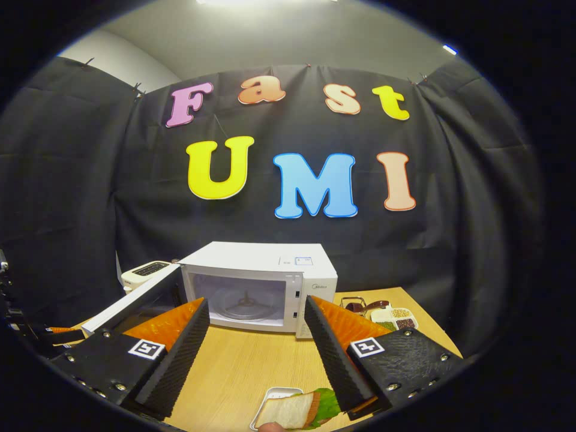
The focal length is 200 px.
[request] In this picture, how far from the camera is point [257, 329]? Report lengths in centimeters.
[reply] I'd estimate 46.6 centimeters.
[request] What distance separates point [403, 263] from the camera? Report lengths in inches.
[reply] 30.7 inches from the camera.
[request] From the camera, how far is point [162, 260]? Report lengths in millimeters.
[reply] About 787 millimeters.
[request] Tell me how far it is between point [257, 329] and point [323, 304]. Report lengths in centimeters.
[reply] It's about 45.9 centimeters.
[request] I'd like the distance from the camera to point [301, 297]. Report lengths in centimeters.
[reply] Point [301, 297] sits about 42.8 centimeters away.
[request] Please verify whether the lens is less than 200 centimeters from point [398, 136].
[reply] Yes.
